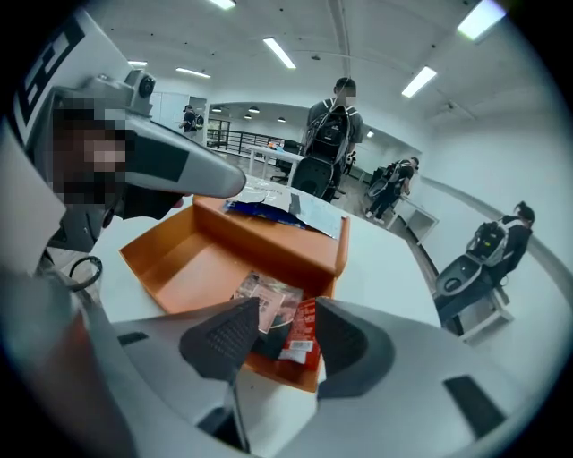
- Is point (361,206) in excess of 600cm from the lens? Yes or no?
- No
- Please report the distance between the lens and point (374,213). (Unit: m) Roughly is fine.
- 2.68m
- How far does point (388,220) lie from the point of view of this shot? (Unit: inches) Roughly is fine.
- 115in
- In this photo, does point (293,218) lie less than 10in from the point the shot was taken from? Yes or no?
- Yes
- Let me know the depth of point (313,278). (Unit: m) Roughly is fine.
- 0.16m
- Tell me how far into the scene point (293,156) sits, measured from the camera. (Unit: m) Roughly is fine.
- 1.94m
